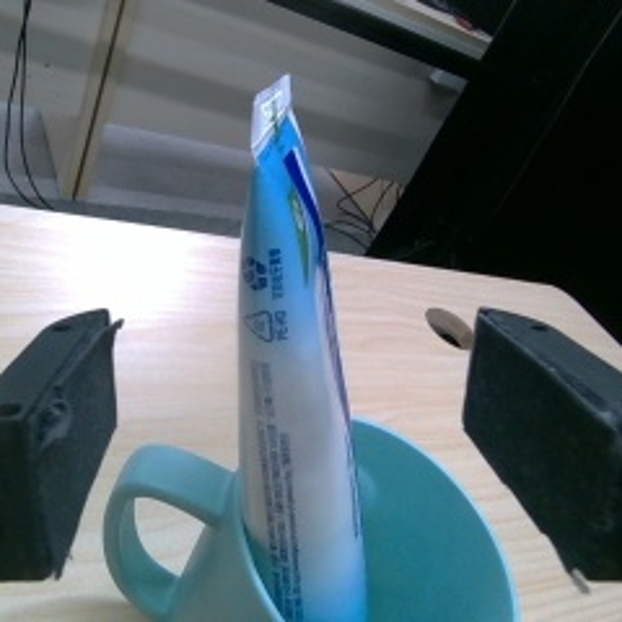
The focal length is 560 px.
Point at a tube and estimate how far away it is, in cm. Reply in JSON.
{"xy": [301, 514], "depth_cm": 12.7}
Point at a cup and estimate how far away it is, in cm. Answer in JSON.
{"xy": [436, 563], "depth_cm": 18.6}
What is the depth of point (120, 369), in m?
0.300
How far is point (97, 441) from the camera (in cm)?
8.8
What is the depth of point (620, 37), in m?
1.239
